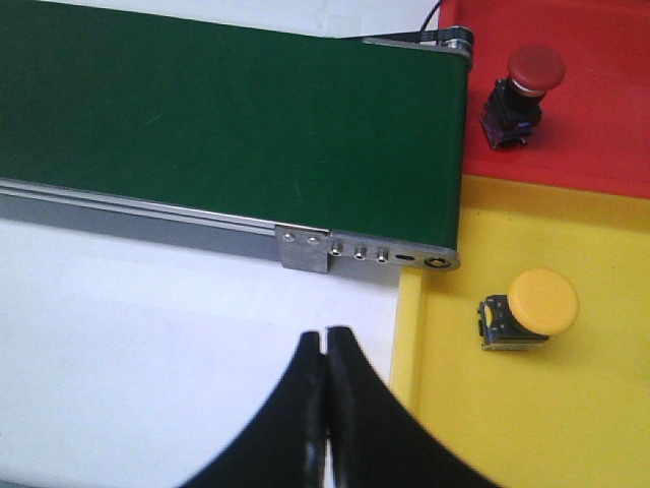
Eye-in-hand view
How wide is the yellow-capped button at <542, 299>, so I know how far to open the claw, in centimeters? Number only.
3.7
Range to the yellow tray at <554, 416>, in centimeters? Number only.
32.3
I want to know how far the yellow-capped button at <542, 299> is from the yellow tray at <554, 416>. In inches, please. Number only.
3.9
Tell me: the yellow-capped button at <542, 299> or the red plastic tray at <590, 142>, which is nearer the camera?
yellow-capped button
